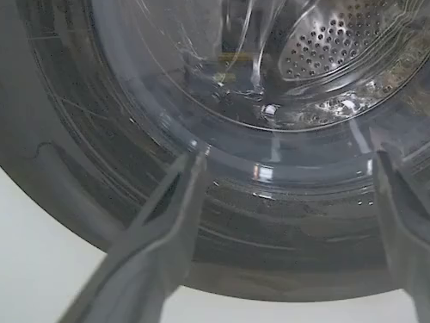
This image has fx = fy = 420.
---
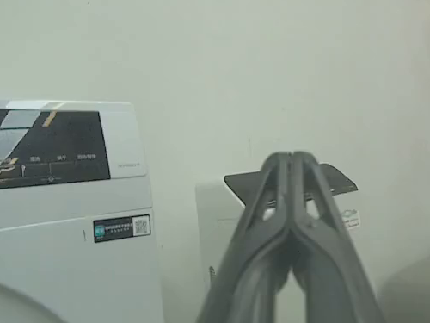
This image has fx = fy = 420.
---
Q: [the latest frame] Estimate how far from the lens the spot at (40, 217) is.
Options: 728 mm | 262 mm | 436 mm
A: 436 mm
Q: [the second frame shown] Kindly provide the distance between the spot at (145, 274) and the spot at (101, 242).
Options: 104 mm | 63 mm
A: 63 mm
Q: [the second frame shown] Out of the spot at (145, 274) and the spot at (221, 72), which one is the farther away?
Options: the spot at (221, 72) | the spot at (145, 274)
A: the spot at (221, 72)
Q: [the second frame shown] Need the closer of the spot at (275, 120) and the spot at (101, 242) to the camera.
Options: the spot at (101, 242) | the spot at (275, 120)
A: the spot at (101, 242)
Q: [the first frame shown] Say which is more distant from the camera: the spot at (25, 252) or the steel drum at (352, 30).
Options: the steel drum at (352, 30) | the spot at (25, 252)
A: the spot at (25, 252)
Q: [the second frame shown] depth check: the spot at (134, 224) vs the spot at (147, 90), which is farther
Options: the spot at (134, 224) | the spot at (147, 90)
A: the spot at (147, 90)
